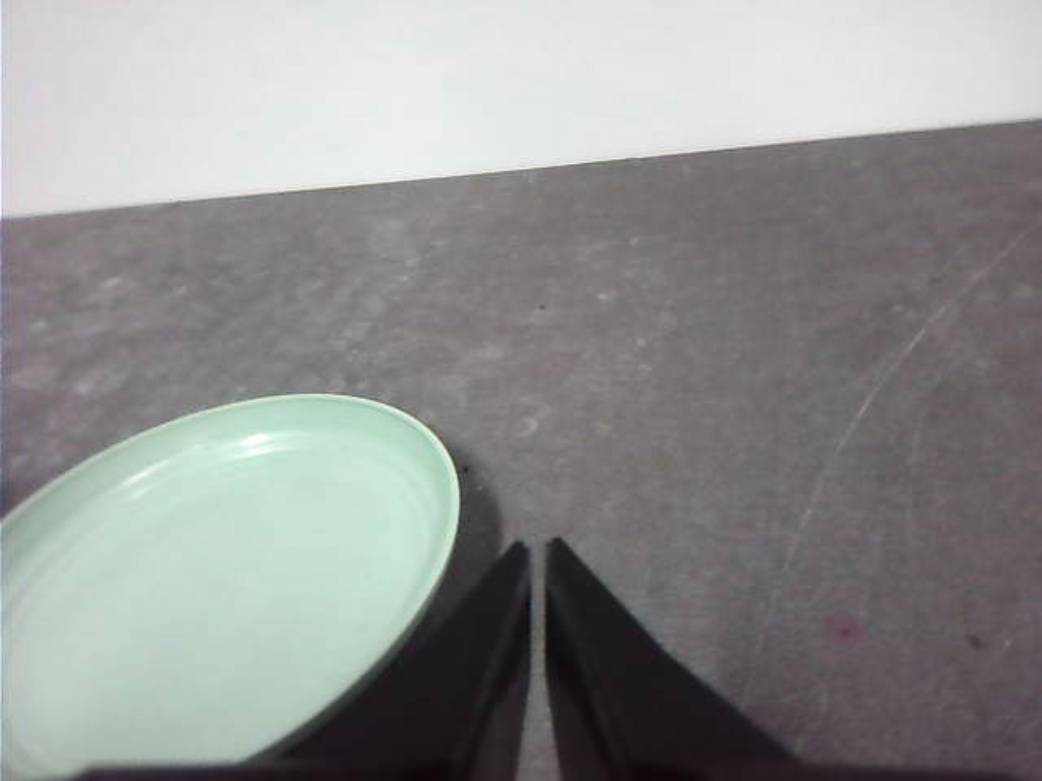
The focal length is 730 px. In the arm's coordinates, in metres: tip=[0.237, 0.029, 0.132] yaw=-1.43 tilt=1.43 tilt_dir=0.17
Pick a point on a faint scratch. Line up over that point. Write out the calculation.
Faint scratch: pixel (855, 418)
Spot straight below the gripper: below the picture
Offset right in the picture ≈ 0.123 m
Offset up in the picture ≈ 0.188 m
Picture right, in the arm's axes = (cos(yaw), sin(yaw)) = (cos(-1.43), sin(-1.43)) = (0.140, -0.990)
Picture up, in the arm's axes = (-sin(yaw), cos(yaw)) = (0.990, 0.140)
Move = offset right × picture right + offset up × picture up = 0.123 × (0.140, -0.990) + 0.188 × (0.990, 0.140) = (0.203, -0.095) m
New position = tip + move = (0.237, 0.029) + (0.203, -0.095) = (0.440, -0.066) m
Length of the move = √(0.203² + (-0.095)²) = 0.224 m
Lined up to begin with (within 0.02 m)? 0.224 ≥ 0.02, so no
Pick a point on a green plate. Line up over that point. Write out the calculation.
Green plate: pixel (210, 570)
Spot straight below the gripper: below the picture
Offset right in the picture ≈ -0.156 m
Offset up in the picture ≈ 0.134 m
Picture right, in the arm's axes = (cos(yaw), sin(yaw)) = (cos(-1.43), sin(-1.43)) = (0.140, -0.990)
Picture up, in the arm's axes = (-sin(yaw), cos(yaw)) = (0.990, 0.140)
Move = offset right × picture right + offset up × picture up = -0.156 × (0.140, -0.990) + 0.134 × (0.990, 0.140) = (0.111, 0.173) m
New position = tip + move = (0.237, 0.029) + (0.111, 0.173) = (0.348, 0.202) m
Length of the move = √(0.111² + 0.173²) = 0.206 m
Lined up to begin with (within 0.02 m)? 0.206 ≥ 0.02, so no
